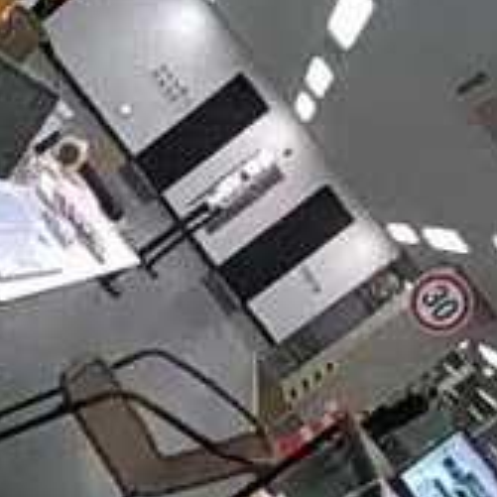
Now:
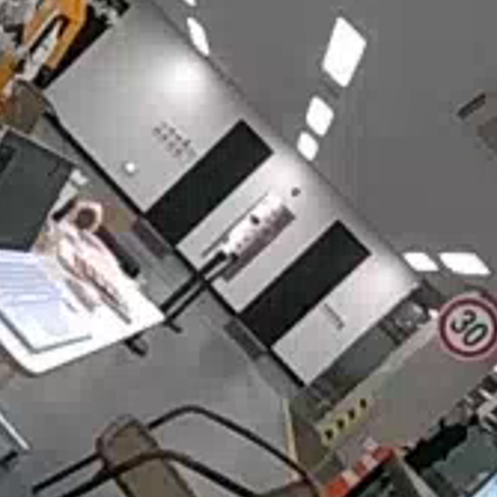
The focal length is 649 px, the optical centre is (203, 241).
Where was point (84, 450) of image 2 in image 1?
[47, 383]
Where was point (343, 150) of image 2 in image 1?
[339, 115]
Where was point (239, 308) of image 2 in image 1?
[219, 261]
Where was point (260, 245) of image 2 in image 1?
[246, 201]
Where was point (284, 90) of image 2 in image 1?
[287, 47]
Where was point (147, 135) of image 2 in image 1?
[144, 77]
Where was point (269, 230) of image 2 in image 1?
[257, 187]
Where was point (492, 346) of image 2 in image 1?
[460, 323]
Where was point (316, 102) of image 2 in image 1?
[318, 63]
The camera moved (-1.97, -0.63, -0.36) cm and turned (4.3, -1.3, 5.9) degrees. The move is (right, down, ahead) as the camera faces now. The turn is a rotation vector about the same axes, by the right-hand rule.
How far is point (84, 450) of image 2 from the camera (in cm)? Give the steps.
Same point in image 1: (47, 383)
Lens distortion: small
Corrected for the turn = (47, 383) rotated by (-4.3, 1.3, -5.9) degrees = (78, 449)
Shift in x = 78 - 84 = -6 px, too small to triangulate
Estimated depth ≈ 269.7 cm
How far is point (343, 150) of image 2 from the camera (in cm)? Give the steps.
Same point in image 1: (339, 115)
Lens distortion: small
Corrected for the turn = (339, 115) rotated by (-4.3, 1.3, -5.9) degrees = (342, 150)
Shift in x = 342 - 343 = -1 px, too small to triangulate
Estimated depth ≈ 750.9 cm
